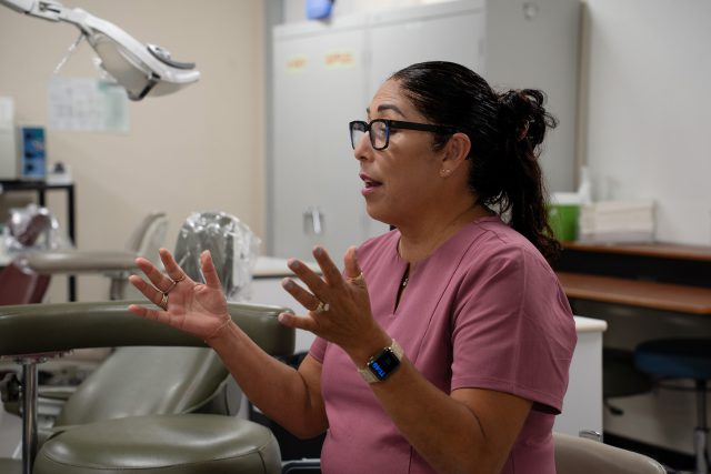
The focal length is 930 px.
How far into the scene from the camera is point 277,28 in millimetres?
5184

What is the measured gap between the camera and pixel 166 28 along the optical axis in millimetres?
5488

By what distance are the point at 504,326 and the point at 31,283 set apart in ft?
7.17

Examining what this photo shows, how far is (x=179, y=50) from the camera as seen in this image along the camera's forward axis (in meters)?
5.56

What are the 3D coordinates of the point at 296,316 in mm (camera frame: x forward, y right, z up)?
(1031, -66, -89)

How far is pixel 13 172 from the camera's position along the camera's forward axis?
455 centimetres

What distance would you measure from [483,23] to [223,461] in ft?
9.57

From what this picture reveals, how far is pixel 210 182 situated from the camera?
576cm

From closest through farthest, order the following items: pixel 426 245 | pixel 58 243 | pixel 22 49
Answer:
pixel 426 245
pixel 58 243
pixel 22 49

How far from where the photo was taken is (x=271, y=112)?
19.2ft

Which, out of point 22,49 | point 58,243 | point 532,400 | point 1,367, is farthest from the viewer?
point 22,49

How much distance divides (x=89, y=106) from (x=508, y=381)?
15.0ft

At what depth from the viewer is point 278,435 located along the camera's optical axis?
2.36 metres

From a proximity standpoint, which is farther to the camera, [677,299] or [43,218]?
[43,218]

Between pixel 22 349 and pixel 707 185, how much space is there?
9.99 feet

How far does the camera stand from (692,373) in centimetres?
316

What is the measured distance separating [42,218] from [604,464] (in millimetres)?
3304

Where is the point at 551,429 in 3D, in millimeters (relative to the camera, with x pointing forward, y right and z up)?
(1187, 251, -246)

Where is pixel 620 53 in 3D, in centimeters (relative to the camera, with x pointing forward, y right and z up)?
(411, 118, 81)

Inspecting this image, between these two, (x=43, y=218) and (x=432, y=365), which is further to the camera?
(x=43, y=218)

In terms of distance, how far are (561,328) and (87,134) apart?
4519mm

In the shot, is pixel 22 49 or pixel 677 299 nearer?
pixel 677 299

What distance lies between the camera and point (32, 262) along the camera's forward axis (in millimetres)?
2785
